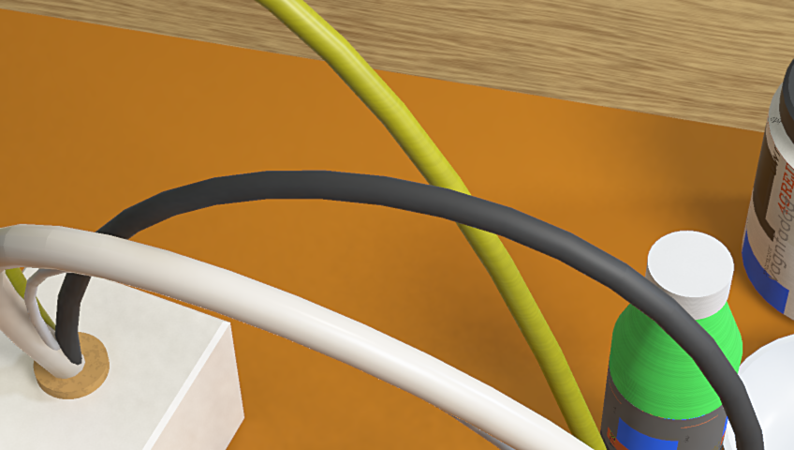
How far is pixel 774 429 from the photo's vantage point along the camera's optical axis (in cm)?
75.8

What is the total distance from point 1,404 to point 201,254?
0.163 meters

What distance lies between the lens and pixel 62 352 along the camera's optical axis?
680 mm

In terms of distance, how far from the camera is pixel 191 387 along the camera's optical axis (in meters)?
0.700

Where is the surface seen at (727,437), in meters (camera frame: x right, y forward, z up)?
(0.134, 0.727, -0.086)

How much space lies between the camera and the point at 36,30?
93.2 cm

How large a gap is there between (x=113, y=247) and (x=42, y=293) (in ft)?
0.620

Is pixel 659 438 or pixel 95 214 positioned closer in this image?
pixel 659 438

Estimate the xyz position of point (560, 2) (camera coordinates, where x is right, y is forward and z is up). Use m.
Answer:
(0.168, 1.838, 0.229)

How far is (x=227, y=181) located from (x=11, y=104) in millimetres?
382

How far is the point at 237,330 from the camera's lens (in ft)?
2.635

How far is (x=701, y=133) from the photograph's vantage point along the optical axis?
875 millimetres

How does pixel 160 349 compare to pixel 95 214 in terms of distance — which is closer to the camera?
pixel 160 349

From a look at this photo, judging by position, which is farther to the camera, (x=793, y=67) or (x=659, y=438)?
(x=793, y=67)

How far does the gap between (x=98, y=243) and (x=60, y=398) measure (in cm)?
16.1

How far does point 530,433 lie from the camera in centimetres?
56.7

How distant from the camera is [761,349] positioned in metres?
0.755
